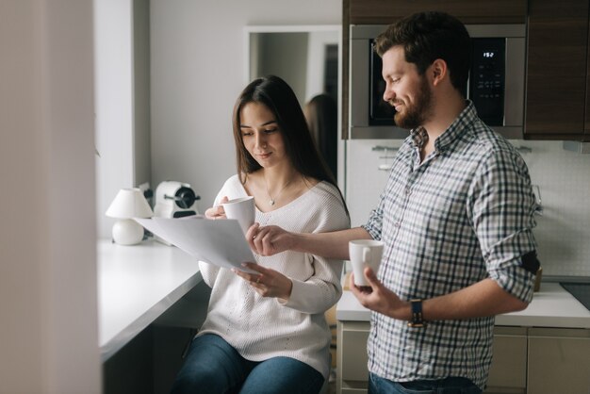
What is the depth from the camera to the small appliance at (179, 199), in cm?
302.1
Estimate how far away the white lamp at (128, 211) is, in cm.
292.6
